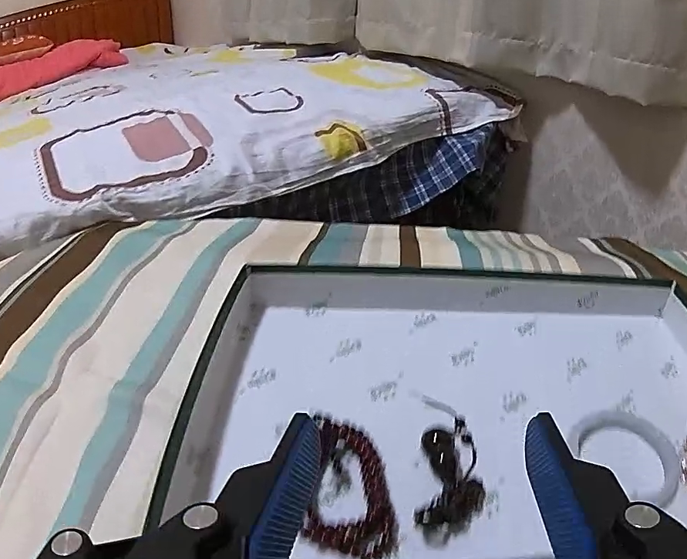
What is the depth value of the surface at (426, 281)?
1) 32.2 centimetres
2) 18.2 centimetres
1
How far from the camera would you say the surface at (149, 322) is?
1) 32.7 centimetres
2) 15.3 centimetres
1
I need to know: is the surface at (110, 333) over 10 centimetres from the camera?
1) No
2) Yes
2
